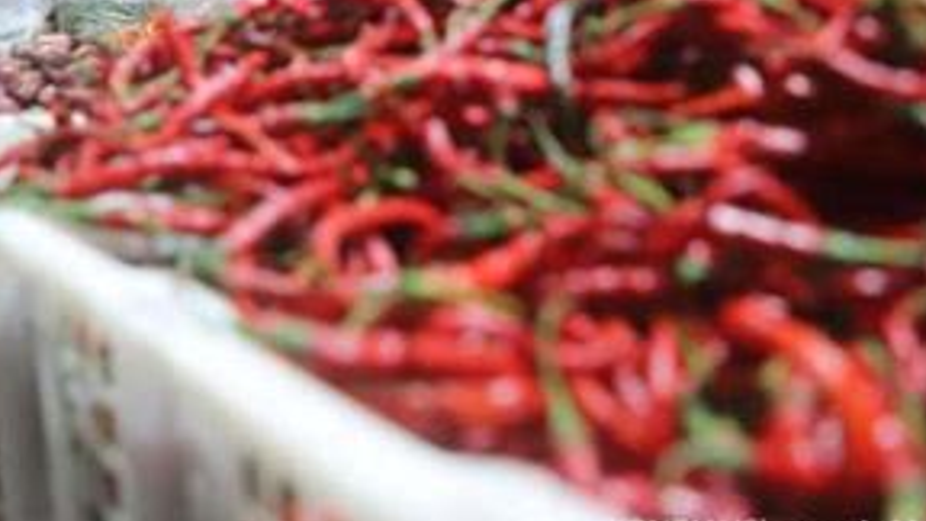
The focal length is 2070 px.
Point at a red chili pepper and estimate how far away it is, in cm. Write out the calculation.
Position in the image: (837, 381)
Endpoints: (744, 297), (911, 471)
Size in the image = √((911 − 744)² + (471 − 297)²) = 241 px
True size ≈ 10.0 cm
Distance from the camera = focal length × true size / size in the image = 2070 × 10.0 / 241 = 85.9 cm
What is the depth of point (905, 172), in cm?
93.5
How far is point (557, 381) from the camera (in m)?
0.866
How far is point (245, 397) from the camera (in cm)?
85.6
